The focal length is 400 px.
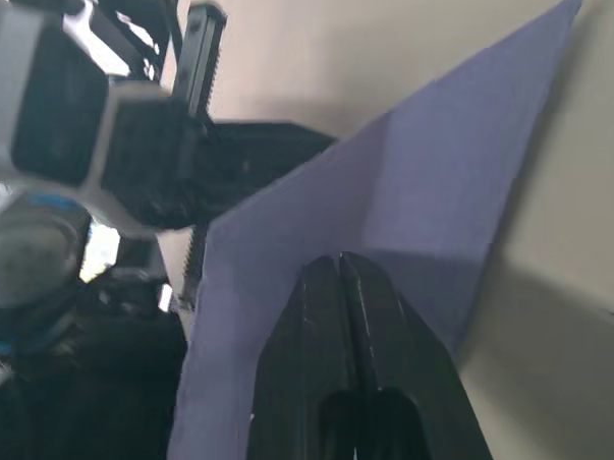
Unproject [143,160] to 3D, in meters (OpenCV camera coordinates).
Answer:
(-0.055, -0.023, 0.133)

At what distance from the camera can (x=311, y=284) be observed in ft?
0.254

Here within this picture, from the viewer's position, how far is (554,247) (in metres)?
0.082

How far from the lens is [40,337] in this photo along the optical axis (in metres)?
0.273

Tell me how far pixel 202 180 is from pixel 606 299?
120 millimetres

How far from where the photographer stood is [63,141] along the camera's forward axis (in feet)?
0.360

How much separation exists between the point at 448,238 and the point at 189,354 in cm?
6.6

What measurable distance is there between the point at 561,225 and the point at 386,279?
0.038 m

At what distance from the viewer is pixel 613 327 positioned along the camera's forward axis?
7.2cm

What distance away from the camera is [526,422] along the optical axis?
0.082 metres

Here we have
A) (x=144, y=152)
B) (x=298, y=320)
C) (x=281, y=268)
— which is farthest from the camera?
(x=144, y=152)

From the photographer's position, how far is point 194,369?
9.2 cm

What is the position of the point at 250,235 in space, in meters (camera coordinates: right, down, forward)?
(-0.013, 0.001, 0.094)

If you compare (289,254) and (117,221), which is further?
(117,221)

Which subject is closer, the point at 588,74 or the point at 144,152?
the point at 588,74

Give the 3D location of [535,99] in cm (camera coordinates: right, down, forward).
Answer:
(4.9, -2.8, 8.4)

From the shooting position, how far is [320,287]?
0.076 metres

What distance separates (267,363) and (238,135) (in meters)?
0.104

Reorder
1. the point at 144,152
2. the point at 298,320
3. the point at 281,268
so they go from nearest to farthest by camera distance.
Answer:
the point at 298,320, the point at 281,268, the point at 144,152

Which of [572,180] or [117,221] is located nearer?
[572,180]

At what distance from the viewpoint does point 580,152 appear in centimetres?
8.0

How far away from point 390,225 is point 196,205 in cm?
7.8

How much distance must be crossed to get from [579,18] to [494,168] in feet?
0.115
